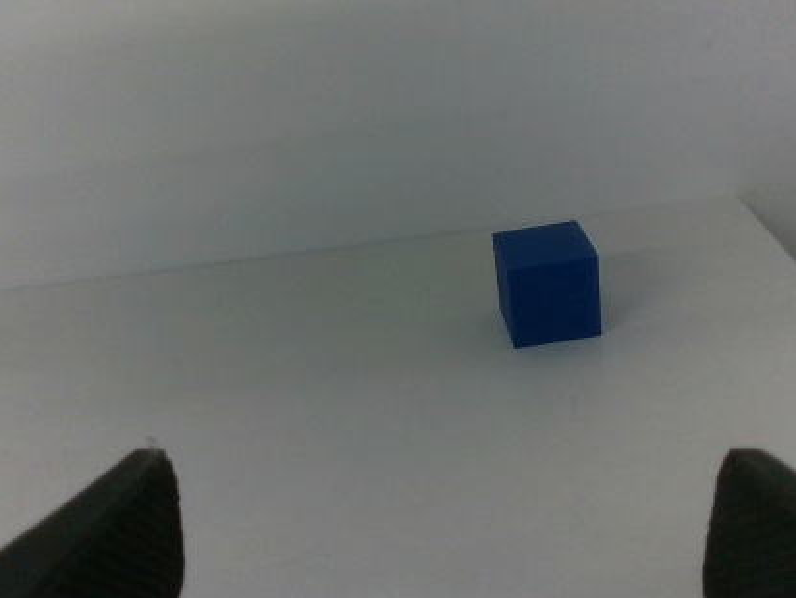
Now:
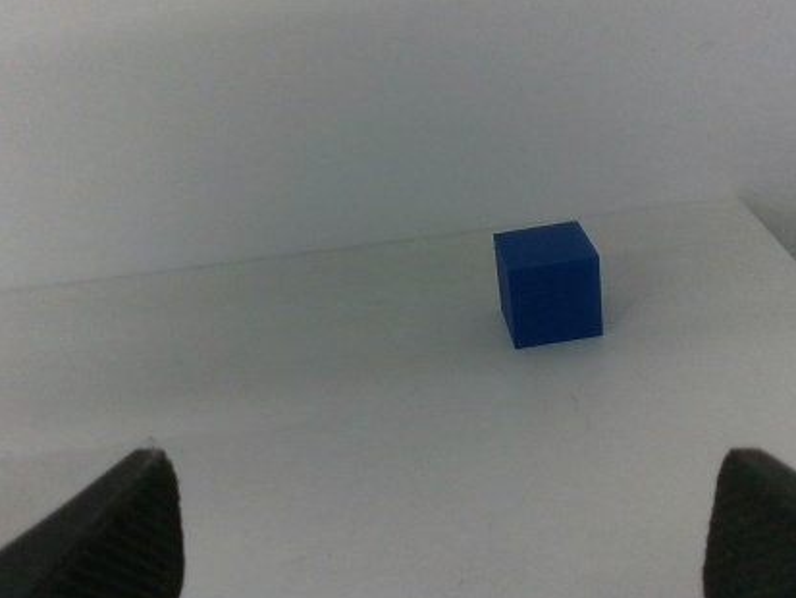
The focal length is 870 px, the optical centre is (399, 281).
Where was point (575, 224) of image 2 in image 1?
[574, 224]
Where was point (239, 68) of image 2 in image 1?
[237, 66]
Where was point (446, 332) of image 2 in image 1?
[444, 332]
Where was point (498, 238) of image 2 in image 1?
[496, 238]
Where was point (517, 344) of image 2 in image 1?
[516, 344]
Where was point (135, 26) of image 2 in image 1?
[133, 23]
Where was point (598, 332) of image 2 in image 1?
[597, 332]
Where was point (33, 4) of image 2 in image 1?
[30, 2]
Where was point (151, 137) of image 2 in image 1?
[148, 136]
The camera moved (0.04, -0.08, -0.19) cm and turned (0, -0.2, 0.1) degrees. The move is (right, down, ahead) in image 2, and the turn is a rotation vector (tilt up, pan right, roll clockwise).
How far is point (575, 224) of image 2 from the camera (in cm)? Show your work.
Match in image 1: (574, 224)
Lens distortion: small
Without the rotation = (574, 224) rotated by (0, 0.2, -0.1) degrees = (577, 224)
Disparity in x = 577 - 575 = 2 px, too small to triangulate
Depth by eye: about 50.2 cm
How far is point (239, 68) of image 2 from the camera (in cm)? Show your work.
Match in image 1: (237, 66)
Lens distortion: small
Without the rotation = (237, 66) rotated by (0, 0.2, -0.1) degrees = (240, 66)
Disparity in y = 66 - 68 = -2 px, too small to triangulate
Depth by eye: about 60.3 cm
